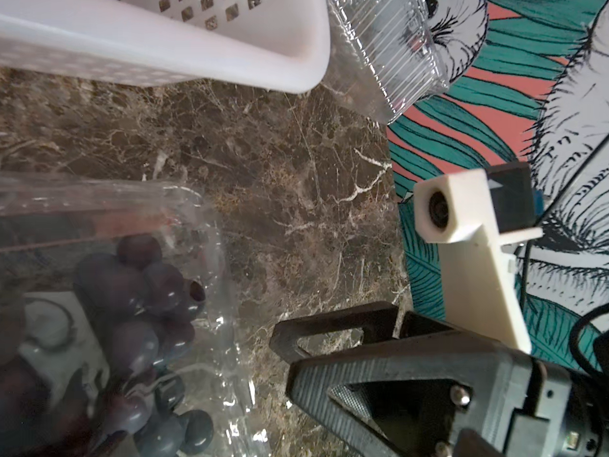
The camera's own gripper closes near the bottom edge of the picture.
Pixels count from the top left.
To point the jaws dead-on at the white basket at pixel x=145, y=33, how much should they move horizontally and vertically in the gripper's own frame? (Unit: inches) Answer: left by 1.5 inches, then up by 3.9 inches
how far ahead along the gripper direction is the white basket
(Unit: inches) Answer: 1.7 inches
